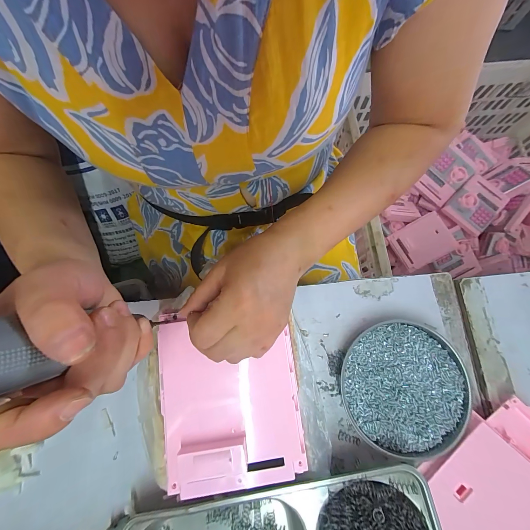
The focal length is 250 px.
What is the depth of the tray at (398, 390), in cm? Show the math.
Endpoints: (403, 320), (404, 461)
Real span ≈ 15.5 cm
Apparent span = √((404 − 403)² + (461 − 320)²) = 141 px
Depth = focal length × real span / apparent span = 250 × 15.5 / 141 = 27.5 cm
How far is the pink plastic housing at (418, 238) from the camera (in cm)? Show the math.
Endpoints: (396, 256), (446, 226)
Real span ≈ 17.7 cm
Apparent span = √((446 − 396)² + (256 − 226)²) = 58 px
Depth = focal length × real span / apparent span = 250 × 17.7 / 58 = 76.3 cm
